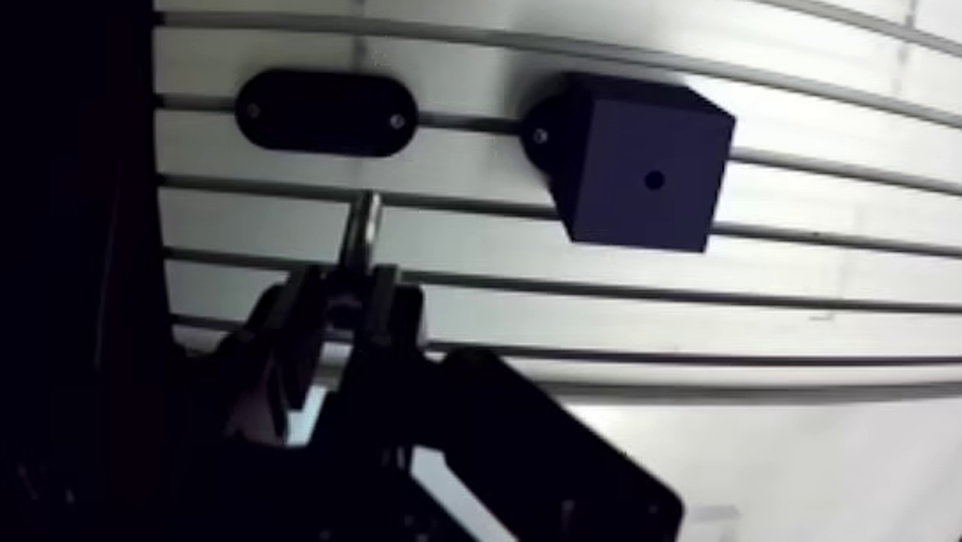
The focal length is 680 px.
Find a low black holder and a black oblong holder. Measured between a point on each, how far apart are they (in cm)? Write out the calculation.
Low black holder: at (627, 139), depth ≈ 31.8 cm
Black oblong holder: at (307, 111), depth ≈ 36.1 cm
Difference in the image plane ≈ 16.5 cm
Depth difference = 36.1 − 31.8 = 4.3 cm
Total distance = √(difference in the image plane² + depth difference²) = √(16.5² + 4.3²) = 17.1 cm
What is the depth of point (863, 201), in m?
0.411
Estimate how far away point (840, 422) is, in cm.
47.5
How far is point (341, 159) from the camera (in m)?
0.390
